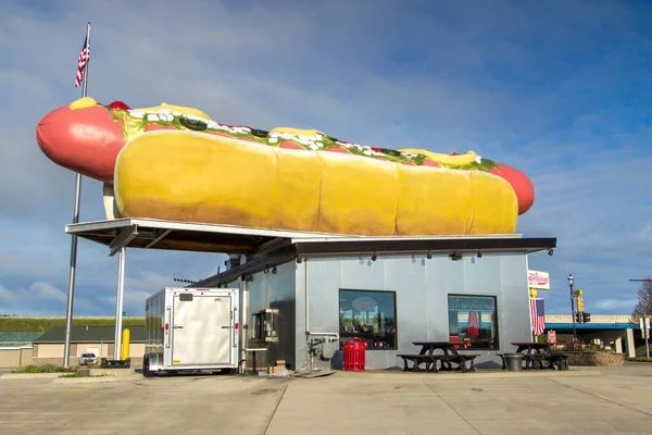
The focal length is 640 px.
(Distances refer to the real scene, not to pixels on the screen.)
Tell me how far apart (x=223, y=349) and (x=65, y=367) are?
8896mm

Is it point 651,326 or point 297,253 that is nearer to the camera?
point 297,253

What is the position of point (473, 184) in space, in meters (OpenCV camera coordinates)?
(5.19, -1.17, 22.52)

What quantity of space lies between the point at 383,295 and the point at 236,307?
14.6 feet

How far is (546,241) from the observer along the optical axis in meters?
20.4

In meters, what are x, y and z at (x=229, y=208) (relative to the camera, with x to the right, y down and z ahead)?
(-2.86, -0.27, 19.00)

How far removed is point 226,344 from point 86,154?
23.2 feet

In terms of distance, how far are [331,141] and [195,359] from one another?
844 centimetres

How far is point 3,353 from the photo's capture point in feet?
187

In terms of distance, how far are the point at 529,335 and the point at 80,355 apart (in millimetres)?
48076

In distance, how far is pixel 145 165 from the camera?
18.2 m

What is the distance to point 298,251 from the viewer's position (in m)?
18.4

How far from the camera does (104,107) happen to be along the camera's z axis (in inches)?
779

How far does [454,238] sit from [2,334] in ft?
239

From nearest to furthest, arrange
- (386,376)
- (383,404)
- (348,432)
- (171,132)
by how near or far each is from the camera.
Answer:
(348,432) → (383,404) → (386,376) → (171,132)

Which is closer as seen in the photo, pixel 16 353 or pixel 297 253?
pixel 297 253

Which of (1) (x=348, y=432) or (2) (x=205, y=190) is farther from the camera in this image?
(2) (x=205, y=190)

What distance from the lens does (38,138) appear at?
19.1 metres

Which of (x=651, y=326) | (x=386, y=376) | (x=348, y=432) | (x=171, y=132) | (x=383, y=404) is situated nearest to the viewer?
(x=348, y=432)

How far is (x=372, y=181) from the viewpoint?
69.3 feet

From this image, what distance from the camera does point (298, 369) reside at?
17.9 metres

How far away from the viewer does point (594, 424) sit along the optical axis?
32.5ft

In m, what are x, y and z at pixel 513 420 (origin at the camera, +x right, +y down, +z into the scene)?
(3.00, 3.24, 10.21)
